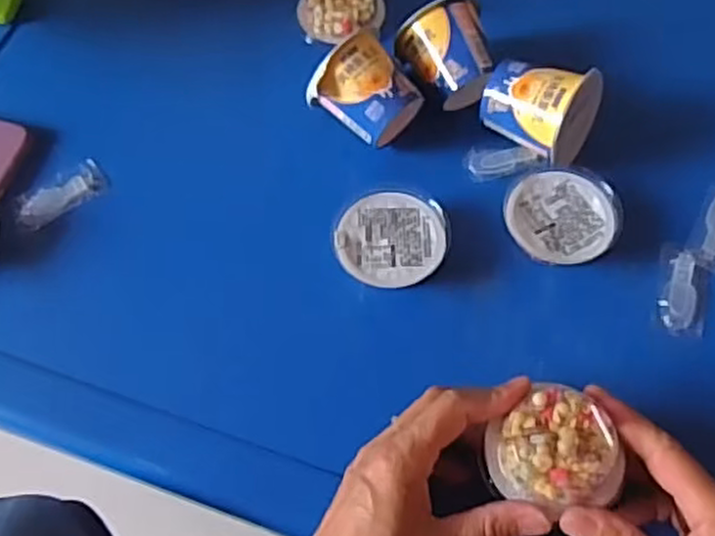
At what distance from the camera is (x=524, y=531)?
1.160 ft

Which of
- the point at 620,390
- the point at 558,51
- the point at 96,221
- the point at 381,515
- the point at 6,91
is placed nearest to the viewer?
the point at 381,515

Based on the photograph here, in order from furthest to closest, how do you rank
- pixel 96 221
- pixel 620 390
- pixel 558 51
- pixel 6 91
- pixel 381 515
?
pixel 558 51 → pixel 6 91 → pixel 96 221 → pixel 620 390 → pixel 381 515

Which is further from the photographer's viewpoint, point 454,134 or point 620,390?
point 454,134

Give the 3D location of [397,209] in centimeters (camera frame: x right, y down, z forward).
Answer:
(2.6, -3.8, 47.5)

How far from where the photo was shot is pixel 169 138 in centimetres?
53.4

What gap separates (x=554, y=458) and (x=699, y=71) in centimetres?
40.5

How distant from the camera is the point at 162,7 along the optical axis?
0.585 m

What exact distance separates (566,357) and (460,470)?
0.106 metres

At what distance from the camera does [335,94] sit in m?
0.492

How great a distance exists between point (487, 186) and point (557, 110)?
0.069 m

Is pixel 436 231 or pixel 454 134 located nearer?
pixel 436 231

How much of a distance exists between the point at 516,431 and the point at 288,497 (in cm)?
18.1

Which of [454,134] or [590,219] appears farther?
[454,134]

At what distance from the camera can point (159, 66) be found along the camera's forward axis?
56.0 centimetres

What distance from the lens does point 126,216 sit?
510 mm

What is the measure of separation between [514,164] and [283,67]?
0.196 metres

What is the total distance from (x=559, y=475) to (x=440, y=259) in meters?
0.158

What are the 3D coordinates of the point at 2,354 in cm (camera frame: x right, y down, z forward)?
(-23.2, 5.6, 47.7)

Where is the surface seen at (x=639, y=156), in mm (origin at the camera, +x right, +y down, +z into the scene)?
(232, -92, 602)

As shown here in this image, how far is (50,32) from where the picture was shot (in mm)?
585

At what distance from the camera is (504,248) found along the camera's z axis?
19.11 inches

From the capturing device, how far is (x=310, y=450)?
489 millimetres
